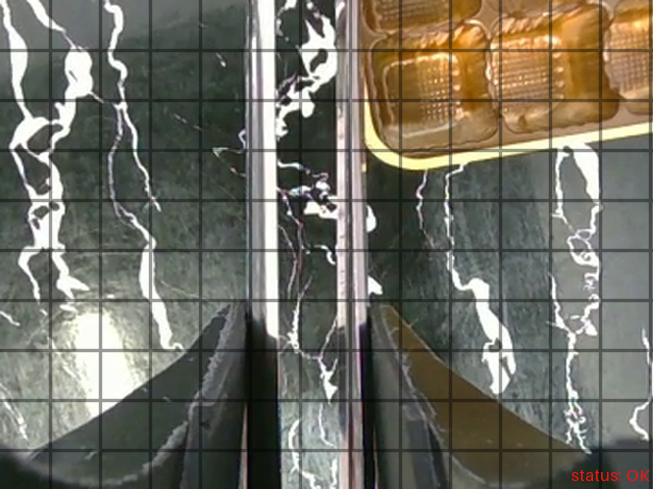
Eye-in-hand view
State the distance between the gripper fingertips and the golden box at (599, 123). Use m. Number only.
0.155
